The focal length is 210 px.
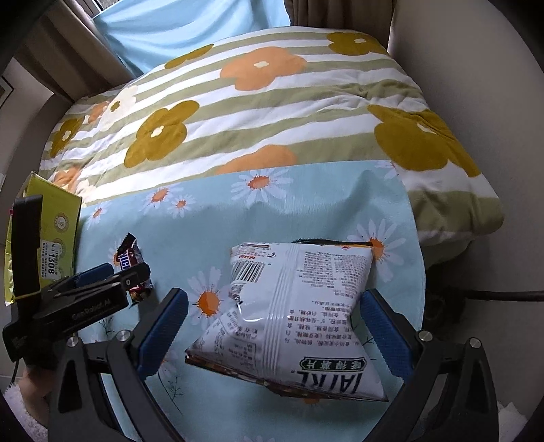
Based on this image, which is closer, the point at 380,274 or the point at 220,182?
the point at 380,274

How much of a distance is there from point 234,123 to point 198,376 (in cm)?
53.5

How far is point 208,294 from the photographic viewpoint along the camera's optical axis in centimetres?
17.9

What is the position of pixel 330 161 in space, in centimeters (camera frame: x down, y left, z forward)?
(-12.3, -10.1, 33.6)

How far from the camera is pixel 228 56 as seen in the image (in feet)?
1.902

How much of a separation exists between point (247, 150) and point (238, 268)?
0.382 meters

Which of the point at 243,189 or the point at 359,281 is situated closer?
the point at 359,281

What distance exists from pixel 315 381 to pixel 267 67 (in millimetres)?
759

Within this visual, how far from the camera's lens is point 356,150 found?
33.3cm

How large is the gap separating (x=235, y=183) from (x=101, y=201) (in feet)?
1.949

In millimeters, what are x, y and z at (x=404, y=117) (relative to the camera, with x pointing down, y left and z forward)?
(-259, -298, 347)

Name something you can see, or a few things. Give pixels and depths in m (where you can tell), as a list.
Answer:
- bar [131, 256]: 0.192 m
- white chip bag [291, 313]: 0.088 m
- cable [503, 294]

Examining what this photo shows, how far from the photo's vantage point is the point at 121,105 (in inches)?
25.65

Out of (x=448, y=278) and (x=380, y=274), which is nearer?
(x=380, y=274)

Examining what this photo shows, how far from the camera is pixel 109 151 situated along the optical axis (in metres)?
0.601

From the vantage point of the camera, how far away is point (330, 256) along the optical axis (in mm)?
129

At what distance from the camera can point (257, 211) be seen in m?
0.193

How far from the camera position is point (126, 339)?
0.060 m
